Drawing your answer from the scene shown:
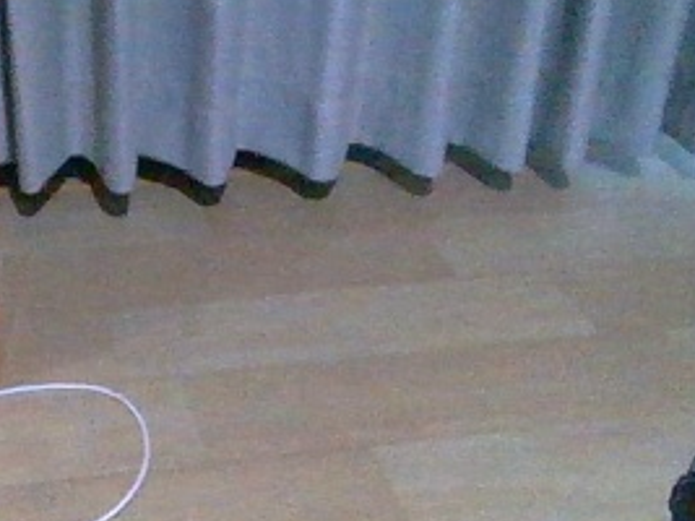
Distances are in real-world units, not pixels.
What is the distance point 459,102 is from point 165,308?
443 millimetres

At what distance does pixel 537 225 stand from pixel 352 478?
1.666 feet

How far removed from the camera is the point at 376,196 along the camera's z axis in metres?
1.33

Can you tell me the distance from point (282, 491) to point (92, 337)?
27.2 cm

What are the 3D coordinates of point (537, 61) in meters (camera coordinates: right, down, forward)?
(0.212, -0.228, 1.243)

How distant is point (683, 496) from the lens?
0.357 feet

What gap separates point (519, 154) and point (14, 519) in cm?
75.7

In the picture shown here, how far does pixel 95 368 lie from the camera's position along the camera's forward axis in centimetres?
98.8

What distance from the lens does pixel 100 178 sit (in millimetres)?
1253

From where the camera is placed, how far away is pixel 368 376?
102.9cm

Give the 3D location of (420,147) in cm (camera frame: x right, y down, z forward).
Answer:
(8.2, -13.5, 126.7)

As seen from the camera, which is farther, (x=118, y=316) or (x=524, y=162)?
(x=524, y=162)

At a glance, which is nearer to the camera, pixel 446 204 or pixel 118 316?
pixel 118 316

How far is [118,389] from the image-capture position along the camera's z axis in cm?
96.7

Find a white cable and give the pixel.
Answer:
(37, 386)

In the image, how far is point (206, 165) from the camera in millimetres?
1196

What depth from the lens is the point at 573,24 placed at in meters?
1.25
